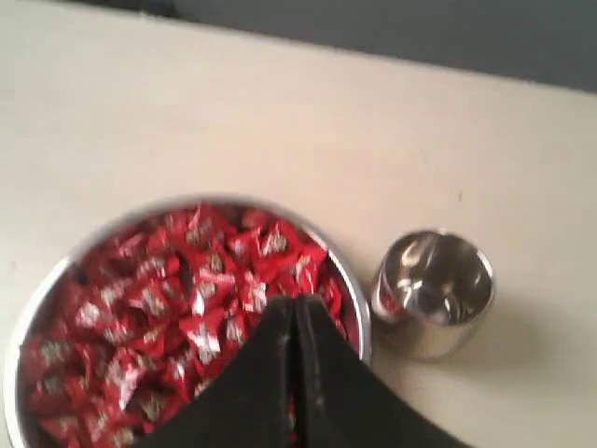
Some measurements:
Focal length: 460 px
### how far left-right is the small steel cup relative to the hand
Right by 3.9 in.

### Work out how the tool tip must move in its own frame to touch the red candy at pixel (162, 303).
Left by 3.7 in, down by 4.3 in and forward by 7.1 in.

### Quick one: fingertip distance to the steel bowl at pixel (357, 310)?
7.9 in.

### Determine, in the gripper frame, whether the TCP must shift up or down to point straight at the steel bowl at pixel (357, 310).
Down.

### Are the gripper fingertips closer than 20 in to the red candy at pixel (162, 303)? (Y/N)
Y.

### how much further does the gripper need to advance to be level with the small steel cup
7.2 in.

